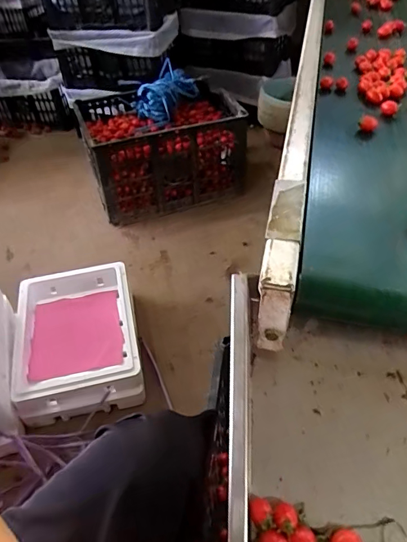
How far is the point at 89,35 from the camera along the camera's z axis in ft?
4.531

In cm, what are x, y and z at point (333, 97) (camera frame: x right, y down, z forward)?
(25.5, -34.0, 82.6)

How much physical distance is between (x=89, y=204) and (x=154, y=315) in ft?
1.925

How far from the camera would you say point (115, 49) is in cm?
141.4

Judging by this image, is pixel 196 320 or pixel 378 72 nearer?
pixel 378 72

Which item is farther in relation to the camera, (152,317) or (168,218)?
(168,218)

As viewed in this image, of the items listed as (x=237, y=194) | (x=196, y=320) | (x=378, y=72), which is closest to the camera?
(x=378, y=72)

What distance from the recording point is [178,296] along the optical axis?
1.156 m

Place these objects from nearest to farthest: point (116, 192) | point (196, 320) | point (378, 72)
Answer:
point (378, 72)
point (196, 320)
point (116, 192)

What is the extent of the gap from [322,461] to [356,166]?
1.557ft

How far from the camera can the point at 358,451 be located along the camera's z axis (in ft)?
1.492

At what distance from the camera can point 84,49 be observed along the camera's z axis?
144.8cm

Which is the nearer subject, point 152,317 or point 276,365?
point 276,365

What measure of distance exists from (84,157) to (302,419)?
4.318ft

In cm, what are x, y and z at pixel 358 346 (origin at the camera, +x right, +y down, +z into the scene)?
(18.2, 8.9, 49.6)

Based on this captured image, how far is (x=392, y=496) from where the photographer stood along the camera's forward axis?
43.2 centimetres

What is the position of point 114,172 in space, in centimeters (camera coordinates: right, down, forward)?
(-26.6, -29.3, 125.7)

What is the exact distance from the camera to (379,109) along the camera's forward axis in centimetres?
73.6

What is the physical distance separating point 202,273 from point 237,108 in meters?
0.494

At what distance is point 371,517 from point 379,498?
20mm

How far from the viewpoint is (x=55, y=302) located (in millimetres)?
1031

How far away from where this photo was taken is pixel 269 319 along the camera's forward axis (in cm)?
44.1

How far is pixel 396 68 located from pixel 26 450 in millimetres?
1057
